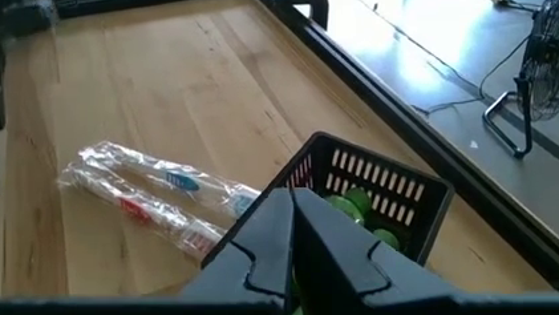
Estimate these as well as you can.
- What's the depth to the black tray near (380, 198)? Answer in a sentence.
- The estimated depth of the black tray near (380, 198) from the camera is 35 cm.
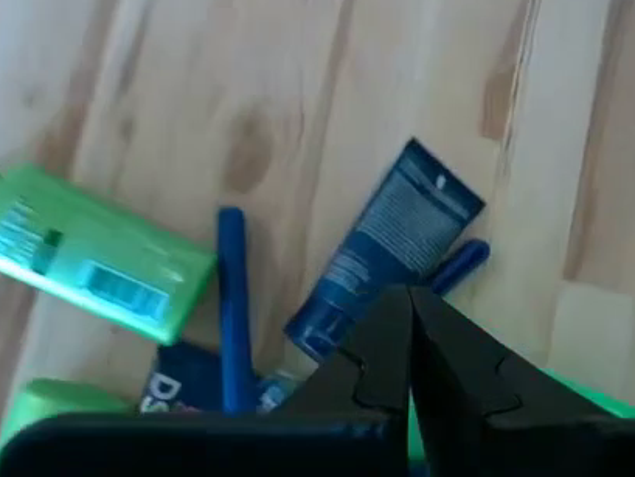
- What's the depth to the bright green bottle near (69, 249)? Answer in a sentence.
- The estimated depth of the bright green bottle near (69, 249) from the camera is 18 cm.
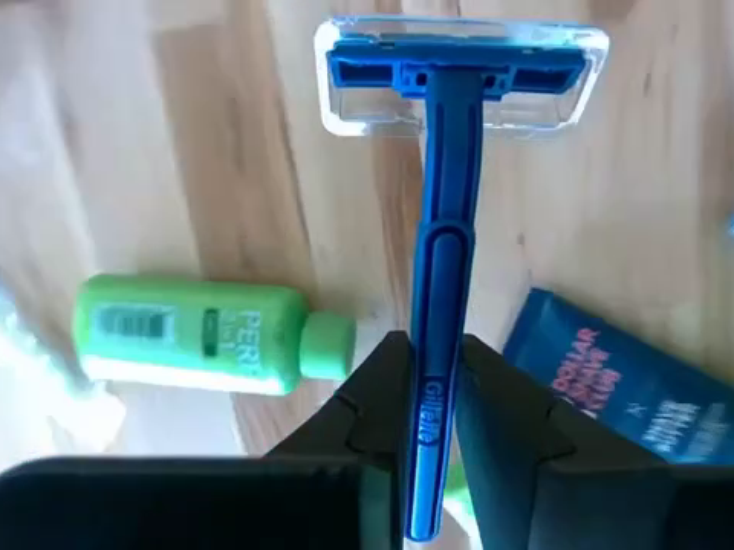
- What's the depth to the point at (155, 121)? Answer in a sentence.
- The estimated depth of the point at (155, 121) from the camera is 18 cm.
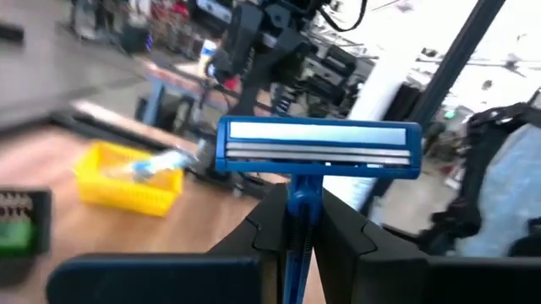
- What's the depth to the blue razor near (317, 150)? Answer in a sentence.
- The estimated depth of the blue razor near (317, 150) from the camera is 7 cm.
